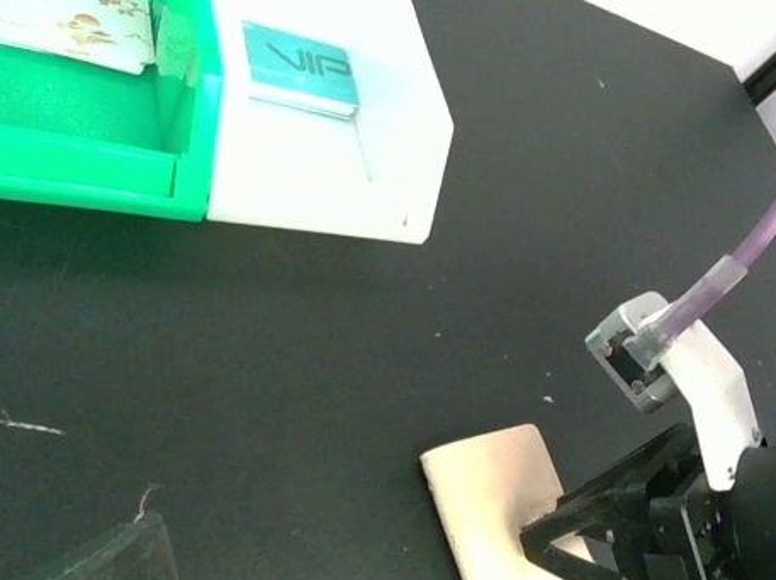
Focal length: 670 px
Prompt: Suppose the teal credit card located at (299, 72) and the white credit card located at (9, 2) switched positions. On which side of the teal credit card located at (299, 72) would the white credit card located at (9, 2) then be, right or left?
Response: Right.

Prompt: Turn this picture upside down. Is the teal credit card located at (299, 72) then on the left or right of the white credit card located at (9, 2)?
Response: Left.

